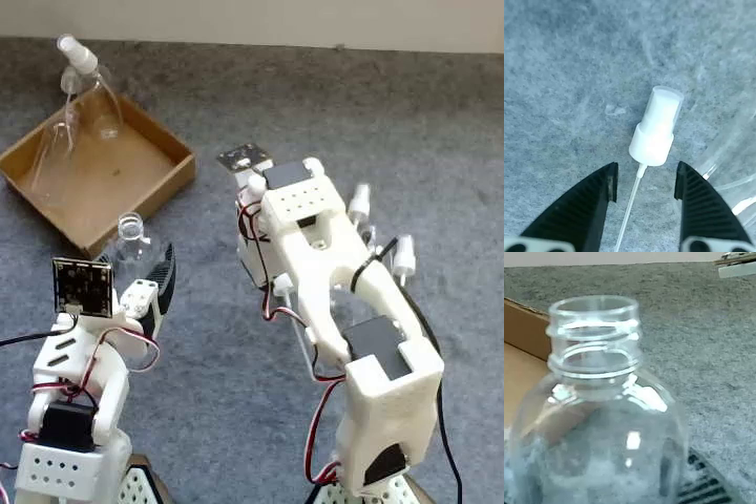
<question>Which one is closer up, the spot at (553, 279) or the spot at (739, 463)? Reply in plain English.</question>
<answer>The spot at (739, 463) is nearer the lens.</answer>
<question>Of the two, the spot at (638, 257) and the spot at (753, 371), which one is farther back? Reply in plain English.</question>
<answer>My answer is the spot at (638, 257).</answer>
<question>distance the spot at (739, 463) and the spot at (753, 371)
(Unit: mm) No need to be exact. Reply in plain English.</question>
<answer>approx 95 mm</answer>
<question>How far does the spot at (564, 294) lie from the point of view of this shot (mm)? No need to be exact. Reply in plain English.</question>
<answer>That's 392 mm.</answer>
<question>Determine the additional camera distance of the spot at (703, 340) over the spot at (708, 409). (Unit: mm) No need to be exact. Reply in plain English.</question>
<answer>Close to 64 mm.</answer>
<question>How long would a straight line from the spot at (708, 409) to the spot at (703, 340) be (mm)? No need to be exact. Reply in plain English.</question>
<answer>Around 85 mm, point to point.</answer>
